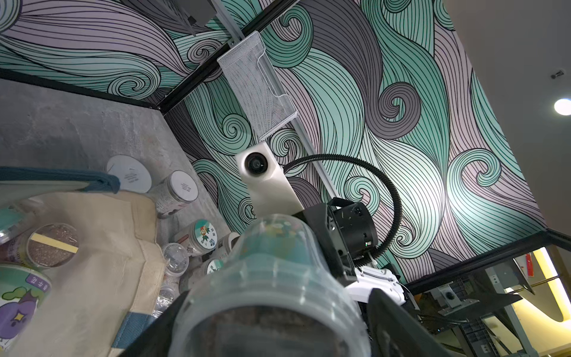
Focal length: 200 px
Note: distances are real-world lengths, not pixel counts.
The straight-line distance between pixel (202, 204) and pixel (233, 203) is 150 mm.
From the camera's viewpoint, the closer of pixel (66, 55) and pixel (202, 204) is pixel (66, 55).
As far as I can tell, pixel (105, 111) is 533 mm from the camera.
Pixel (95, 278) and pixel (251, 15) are 752 mm apart.
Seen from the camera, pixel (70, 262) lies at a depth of 276 mm.
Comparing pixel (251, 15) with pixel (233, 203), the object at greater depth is pixel (233, 203).
